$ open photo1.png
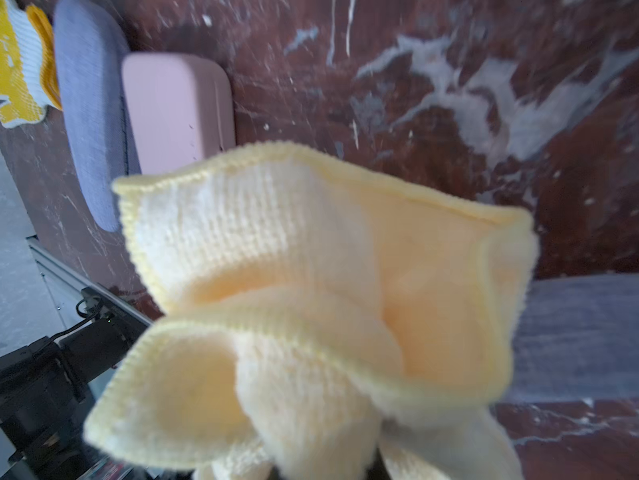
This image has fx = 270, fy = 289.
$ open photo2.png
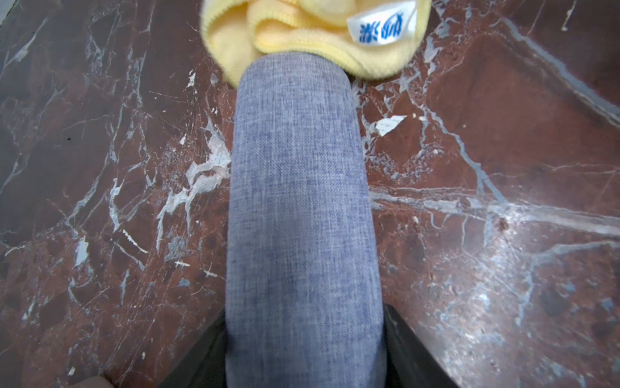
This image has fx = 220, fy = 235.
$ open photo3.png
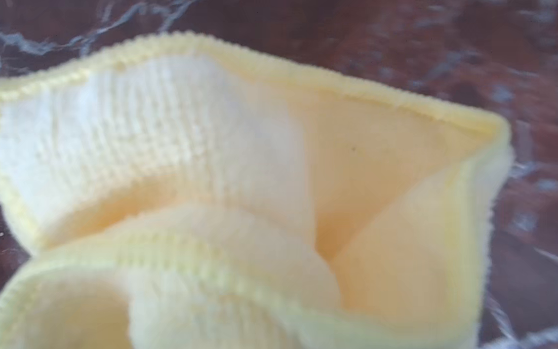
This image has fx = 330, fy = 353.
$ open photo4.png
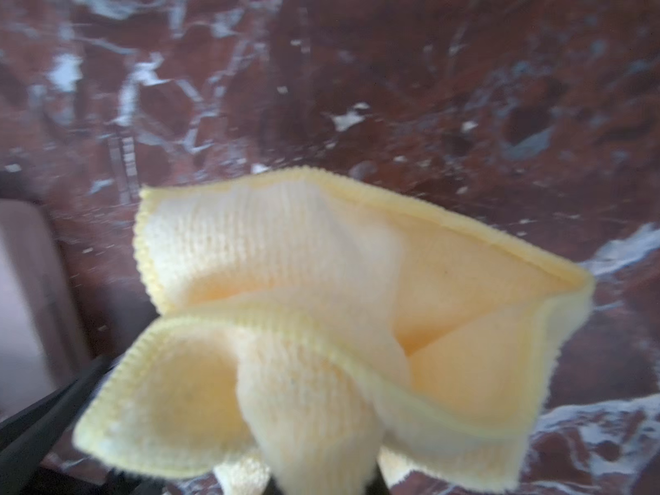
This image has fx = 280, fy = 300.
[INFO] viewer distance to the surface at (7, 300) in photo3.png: 6 cm
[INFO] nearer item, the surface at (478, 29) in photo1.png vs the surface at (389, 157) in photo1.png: The surface at (478, 29) in photo1.png
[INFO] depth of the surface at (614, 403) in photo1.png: 12 cm
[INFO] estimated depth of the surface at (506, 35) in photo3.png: 16 cm
